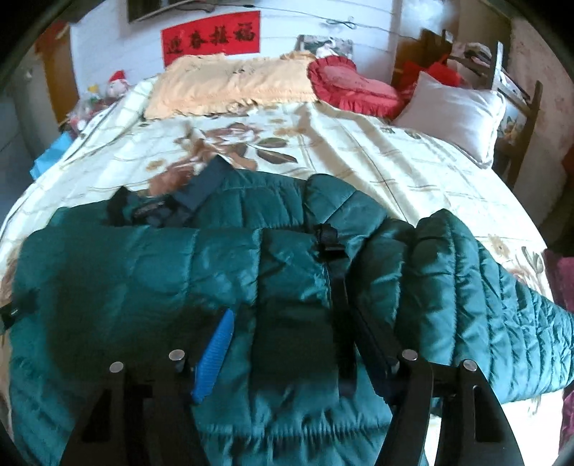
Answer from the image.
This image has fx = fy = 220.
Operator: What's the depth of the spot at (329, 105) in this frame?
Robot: 56.8 cm
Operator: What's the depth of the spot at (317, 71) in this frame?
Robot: 65.7 cm
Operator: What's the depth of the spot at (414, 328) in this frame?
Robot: 11.2 cm
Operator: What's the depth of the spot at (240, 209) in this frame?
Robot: 19.0 cm
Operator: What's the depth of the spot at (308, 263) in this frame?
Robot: 13.6 cm
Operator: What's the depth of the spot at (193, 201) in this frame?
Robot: 19.7 cm
